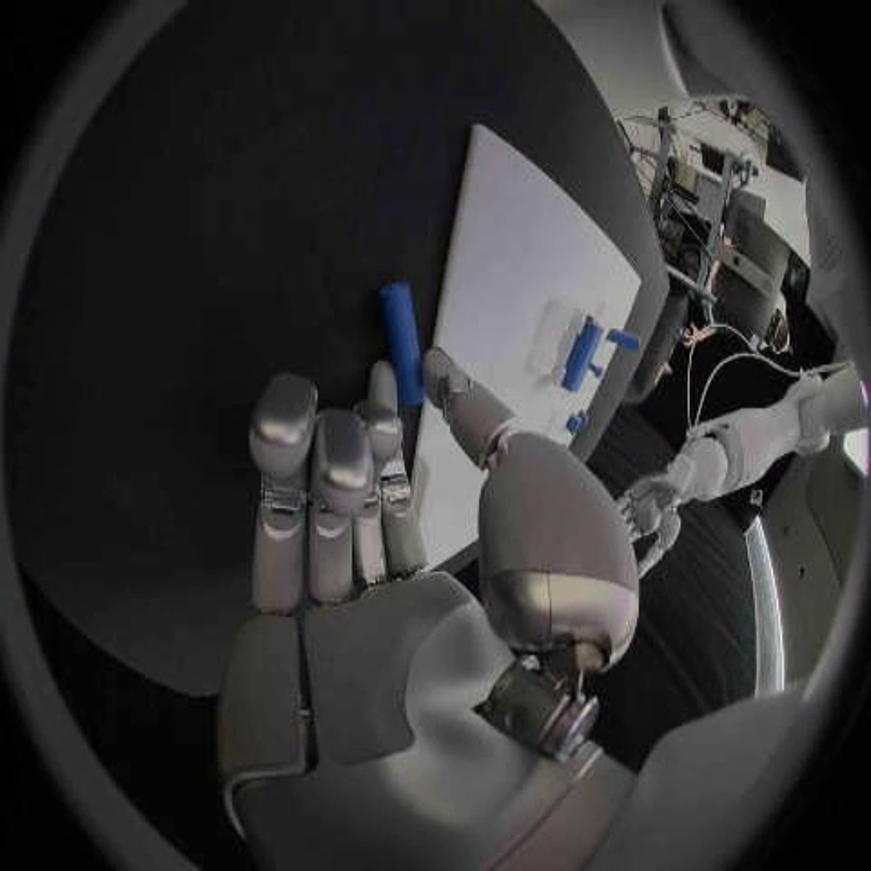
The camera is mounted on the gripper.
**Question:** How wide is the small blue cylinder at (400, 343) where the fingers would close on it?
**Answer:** 1.6 cm.

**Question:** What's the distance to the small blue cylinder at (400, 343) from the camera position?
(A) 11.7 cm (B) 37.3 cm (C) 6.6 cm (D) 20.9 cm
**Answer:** (A) 11.7 cm

